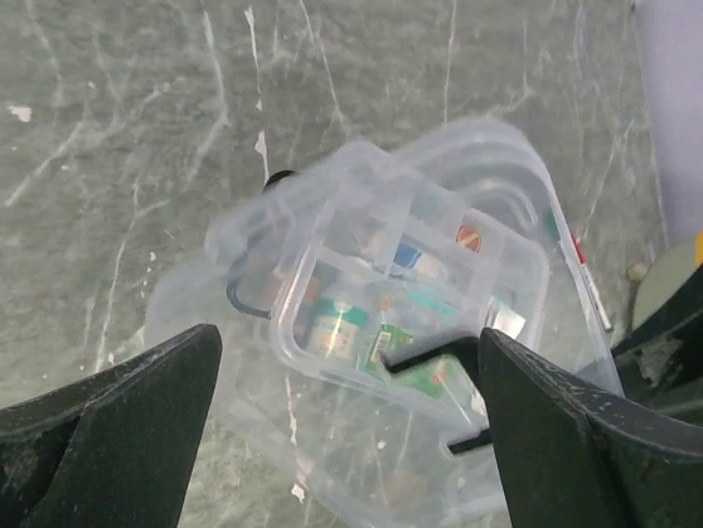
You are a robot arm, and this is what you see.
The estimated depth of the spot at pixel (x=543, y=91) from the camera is twenty-five inches.
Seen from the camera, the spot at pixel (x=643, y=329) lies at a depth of ten inches.
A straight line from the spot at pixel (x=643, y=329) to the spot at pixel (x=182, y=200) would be thirteen inches long.
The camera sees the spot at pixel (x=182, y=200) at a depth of sixteen inches.
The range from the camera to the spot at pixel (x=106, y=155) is fifteen inches.
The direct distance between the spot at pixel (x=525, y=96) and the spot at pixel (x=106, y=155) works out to nineteen inches.
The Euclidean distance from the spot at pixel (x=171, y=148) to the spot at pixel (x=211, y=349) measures twelve inches.
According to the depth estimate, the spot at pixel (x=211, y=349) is six inches from the camera.
